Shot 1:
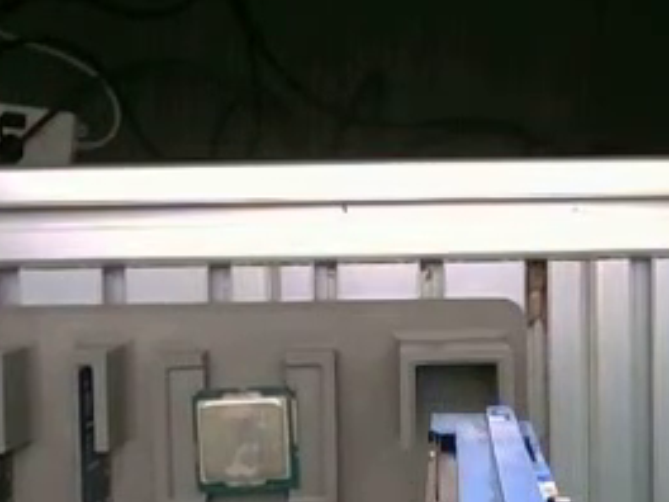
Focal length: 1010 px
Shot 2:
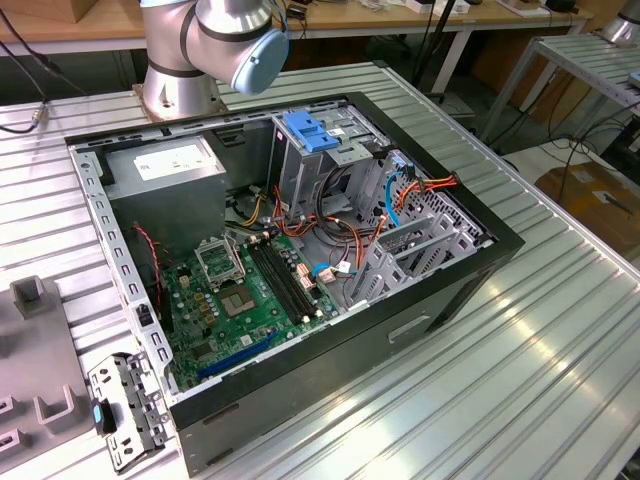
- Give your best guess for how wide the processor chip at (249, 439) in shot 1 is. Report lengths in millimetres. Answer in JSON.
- {"estimate_mm": 36}
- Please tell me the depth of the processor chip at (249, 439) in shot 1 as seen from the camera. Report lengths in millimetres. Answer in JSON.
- {"estimate_mm": 359}
